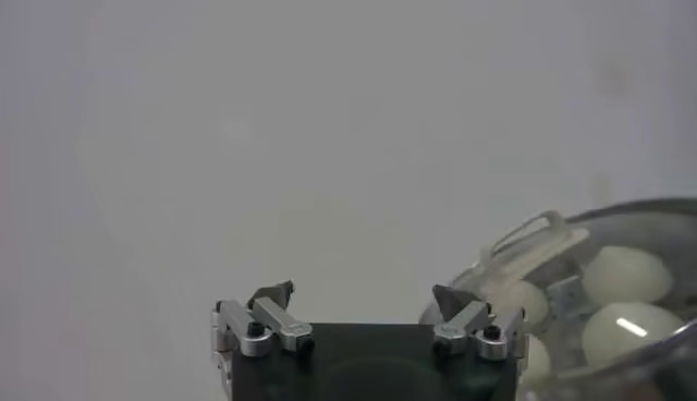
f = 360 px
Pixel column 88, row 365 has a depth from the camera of 59.7 cm.
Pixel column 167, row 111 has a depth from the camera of 62.6 cm.
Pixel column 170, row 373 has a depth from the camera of 60.7 cm.
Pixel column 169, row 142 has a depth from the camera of 62.4 cm.
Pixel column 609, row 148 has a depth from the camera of 67.5 cm.
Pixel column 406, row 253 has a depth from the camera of 64.8 cm.
